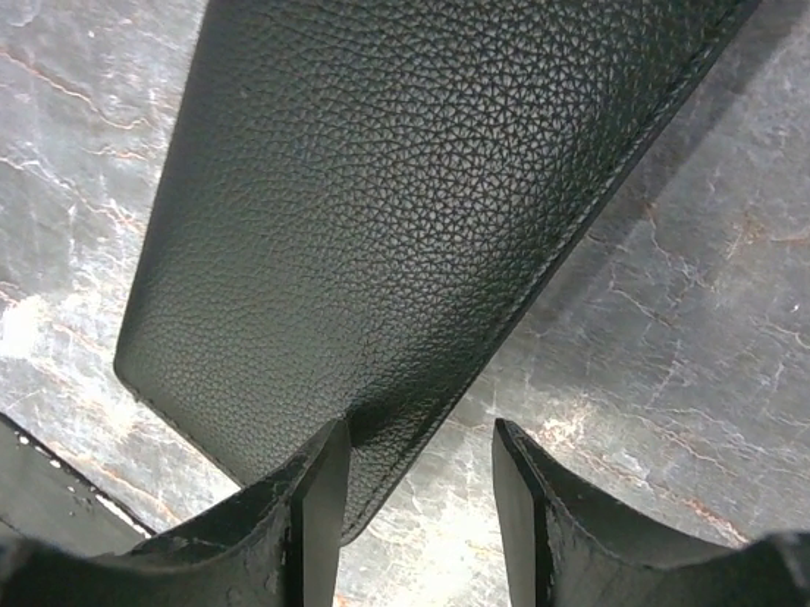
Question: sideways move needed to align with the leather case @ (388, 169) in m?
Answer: Left by 0.007 metres

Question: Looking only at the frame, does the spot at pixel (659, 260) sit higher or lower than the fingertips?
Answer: Higher

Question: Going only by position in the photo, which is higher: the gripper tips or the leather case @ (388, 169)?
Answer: The leather case @ (388, 169)

